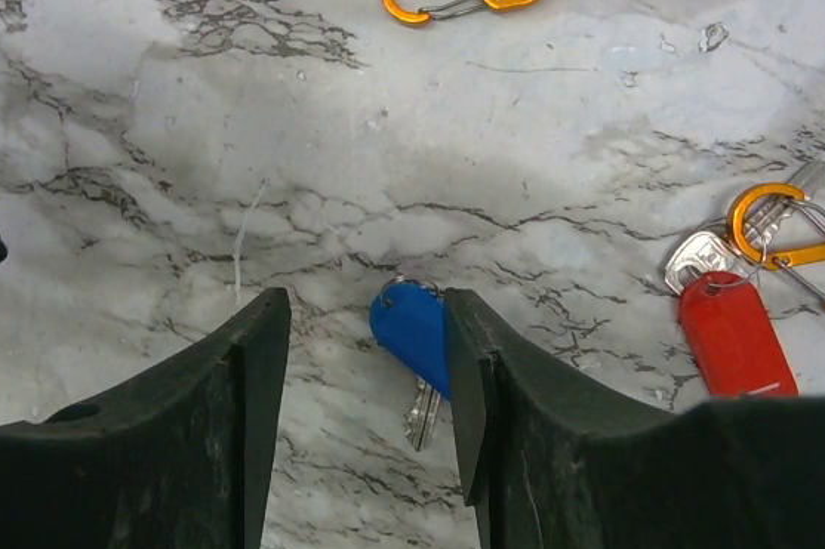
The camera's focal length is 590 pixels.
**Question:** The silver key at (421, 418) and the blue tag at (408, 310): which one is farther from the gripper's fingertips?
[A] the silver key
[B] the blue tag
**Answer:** [A]

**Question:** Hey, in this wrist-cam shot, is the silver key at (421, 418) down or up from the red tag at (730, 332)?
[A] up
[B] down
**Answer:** [B]

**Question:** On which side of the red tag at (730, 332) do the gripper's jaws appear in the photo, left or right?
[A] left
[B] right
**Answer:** [A]

